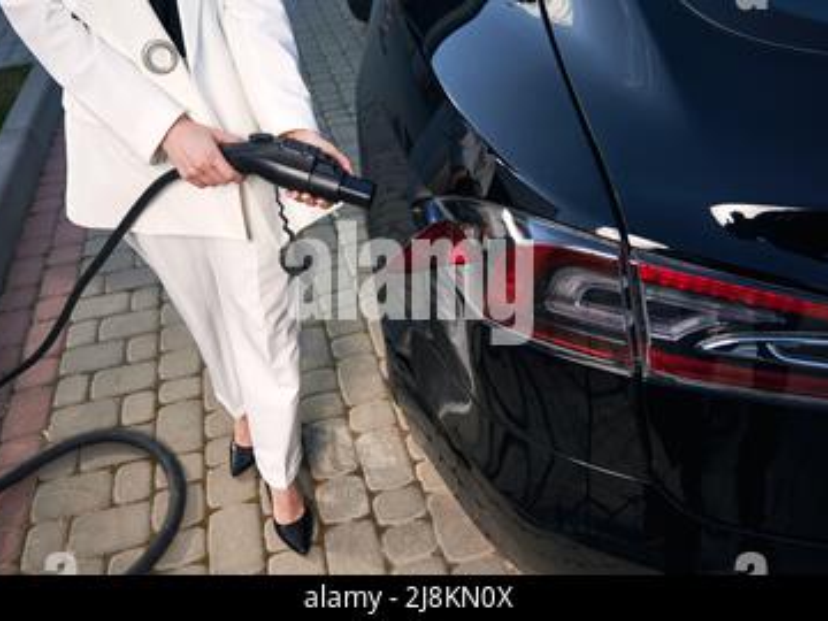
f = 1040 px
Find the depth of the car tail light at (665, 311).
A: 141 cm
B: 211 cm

A

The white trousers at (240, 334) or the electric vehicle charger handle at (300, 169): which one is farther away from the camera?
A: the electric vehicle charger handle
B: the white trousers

B

